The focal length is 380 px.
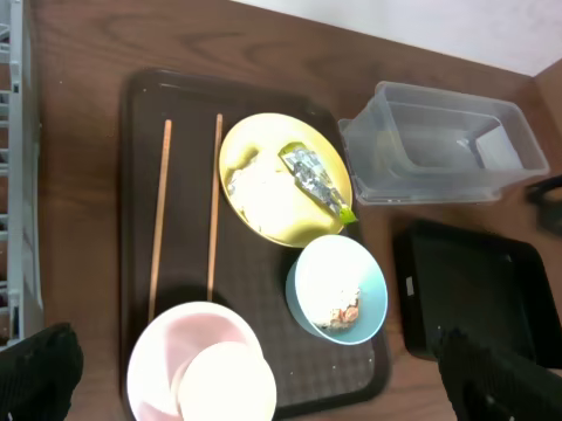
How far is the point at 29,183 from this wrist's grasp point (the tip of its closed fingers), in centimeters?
29.5

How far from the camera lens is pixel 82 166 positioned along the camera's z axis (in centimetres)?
38.4

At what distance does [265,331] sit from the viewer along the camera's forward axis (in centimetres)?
40.9

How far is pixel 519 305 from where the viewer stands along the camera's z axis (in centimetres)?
61.2

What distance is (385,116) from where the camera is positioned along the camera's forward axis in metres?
0.48

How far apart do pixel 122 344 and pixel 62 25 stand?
37.3 centimetres

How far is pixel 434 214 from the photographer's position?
1.985 ft

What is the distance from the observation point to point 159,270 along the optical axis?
380mm

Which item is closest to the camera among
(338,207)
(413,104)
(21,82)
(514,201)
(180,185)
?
(21,82)

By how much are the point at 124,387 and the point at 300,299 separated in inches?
7.92

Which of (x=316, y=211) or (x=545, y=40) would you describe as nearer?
(x=316, y=211)

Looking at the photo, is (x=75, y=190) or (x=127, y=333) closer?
(x=127, y=333)

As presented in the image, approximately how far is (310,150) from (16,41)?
0.34m

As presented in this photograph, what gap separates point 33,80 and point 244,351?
327 mm

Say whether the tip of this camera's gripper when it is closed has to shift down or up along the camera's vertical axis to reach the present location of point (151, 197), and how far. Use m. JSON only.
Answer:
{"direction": "up", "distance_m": 0.048}

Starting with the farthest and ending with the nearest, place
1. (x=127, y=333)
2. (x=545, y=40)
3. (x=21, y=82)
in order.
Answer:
(x=545, y=40) > (x=127, y=333) > (x=21, y=82)

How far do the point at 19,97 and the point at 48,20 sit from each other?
210 mm

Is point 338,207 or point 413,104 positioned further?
point 413,104

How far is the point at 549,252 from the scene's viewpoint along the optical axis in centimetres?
71.1

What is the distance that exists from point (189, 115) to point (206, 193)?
4.12 inches

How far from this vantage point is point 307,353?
1.383 feet

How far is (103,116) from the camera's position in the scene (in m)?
0.41

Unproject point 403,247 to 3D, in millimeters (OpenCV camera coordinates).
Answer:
(163, 50, 522)

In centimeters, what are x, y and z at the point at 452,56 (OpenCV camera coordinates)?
(35.9, -32.4, 81.9)

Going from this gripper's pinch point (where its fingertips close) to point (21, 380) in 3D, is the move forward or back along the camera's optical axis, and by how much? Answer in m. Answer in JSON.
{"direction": "back", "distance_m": 0.027}

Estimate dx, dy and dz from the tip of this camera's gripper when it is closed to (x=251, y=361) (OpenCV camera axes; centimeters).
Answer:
(-1.7, 8.7, 20.8)

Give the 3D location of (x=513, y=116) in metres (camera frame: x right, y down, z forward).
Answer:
(0.383, -0.156, 0.649)
